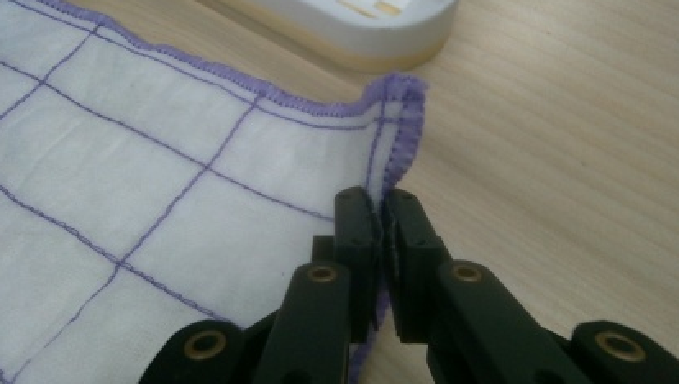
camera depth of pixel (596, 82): 15 centimetres
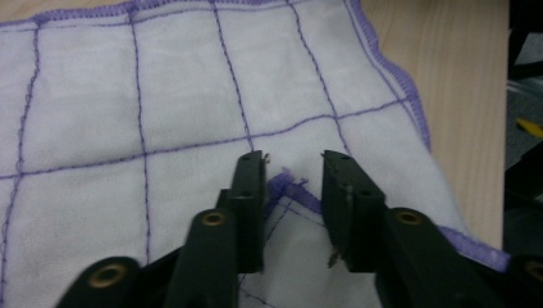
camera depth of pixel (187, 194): 10 centimetres
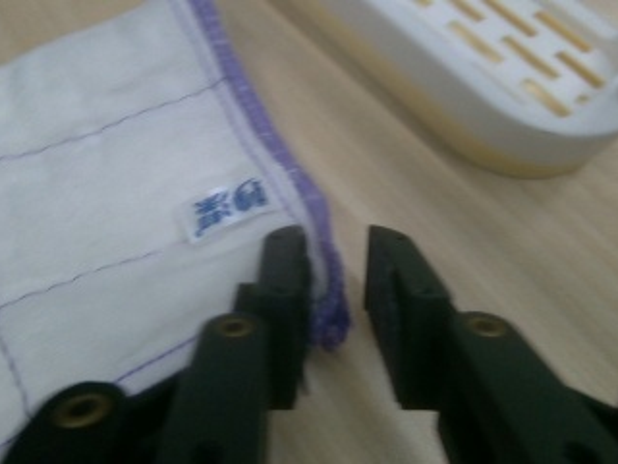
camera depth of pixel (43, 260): 12 centimetres
